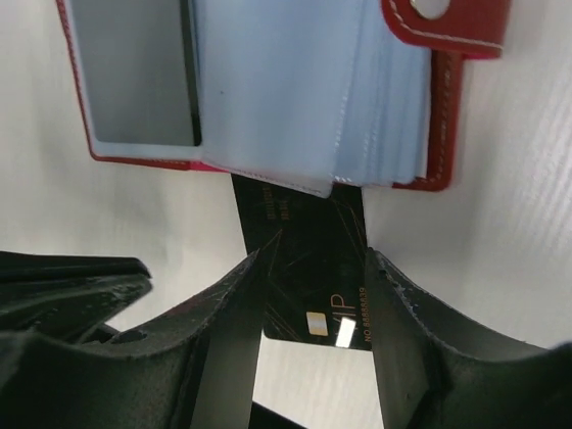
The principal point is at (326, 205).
Measured from the gripper fingertips, where does the wallet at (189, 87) sit? Use m and the camera axes x right, y down, z forward, and give x, y, z. (-0.045, -0.063, -0.006)
Please determine the vector pointing from the gripper's fingertips to the black card, with components in m along the camera axes (x right, y down, z forward). (0.000, 0.020, 0.017)
